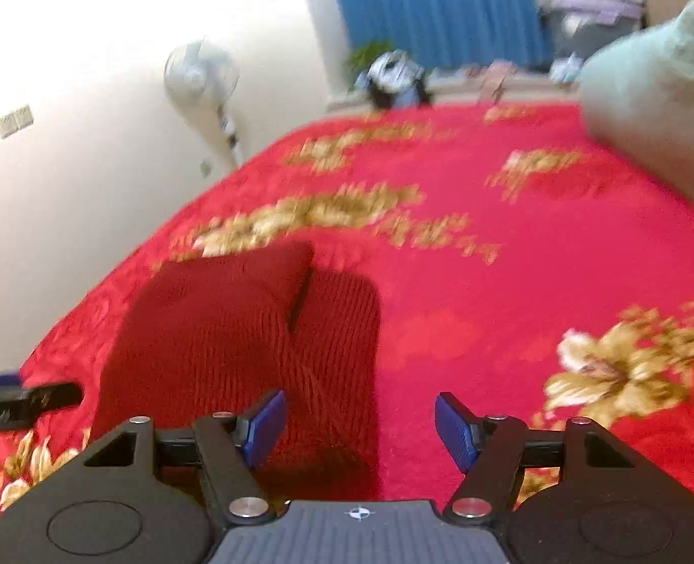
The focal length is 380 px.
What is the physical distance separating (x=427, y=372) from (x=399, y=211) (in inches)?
14.14

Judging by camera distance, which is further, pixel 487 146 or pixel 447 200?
pixel 487 146

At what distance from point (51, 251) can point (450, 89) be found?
2092mm

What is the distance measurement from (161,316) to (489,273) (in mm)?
363

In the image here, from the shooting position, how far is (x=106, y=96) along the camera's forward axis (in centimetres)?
142.4

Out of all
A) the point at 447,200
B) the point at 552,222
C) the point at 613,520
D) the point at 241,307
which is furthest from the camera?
the point at 447,200

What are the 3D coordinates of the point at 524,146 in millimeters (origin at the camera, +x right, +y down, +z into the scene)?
(442, -349, 838)

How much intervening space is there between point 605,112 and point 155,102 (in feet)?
6.77

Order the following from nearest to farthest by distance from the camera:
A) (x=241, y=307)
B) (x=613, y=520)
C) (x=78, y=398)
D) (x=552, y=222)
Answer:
(x=613, y=520)
(x=78, y=398)
(x=241, y=307)
(x=552, y=222)

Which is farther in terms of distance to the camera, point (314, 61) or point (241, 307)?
point (314, 61)

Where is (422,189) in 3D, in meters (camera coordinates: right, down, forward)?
(0.141, -0.176, 0.692)

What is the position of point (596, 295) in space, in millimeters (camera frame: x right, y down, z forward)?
(273, 10, 350)

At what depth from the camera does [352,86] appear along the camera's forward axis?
2116mm

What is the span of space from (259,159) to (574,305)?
114.8cm

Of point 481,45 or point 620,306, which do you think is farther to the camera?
point 481,45

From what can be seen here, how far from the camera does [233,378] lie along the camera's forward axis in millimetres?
270

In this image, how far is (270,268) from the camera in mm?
366

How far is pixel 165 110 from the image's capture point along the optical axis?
182.7 centimetres

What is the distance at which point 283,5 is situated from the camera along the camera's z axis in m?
1.69

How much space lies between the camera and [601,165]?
0.67 m

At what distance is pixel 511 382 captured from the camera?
0.954ft

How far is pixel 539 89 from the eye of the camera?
1.62m
